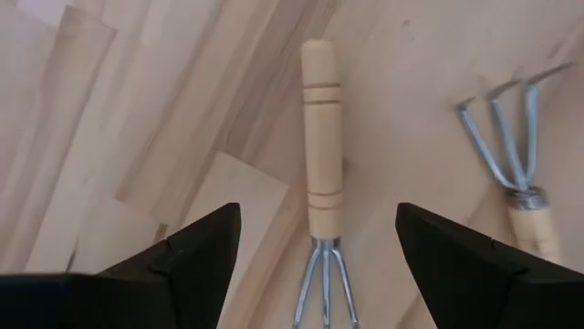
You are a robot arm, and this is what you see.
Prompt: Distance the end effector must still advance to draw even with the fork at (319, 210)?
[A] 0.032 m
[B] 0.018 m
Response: [A] 0.032 m

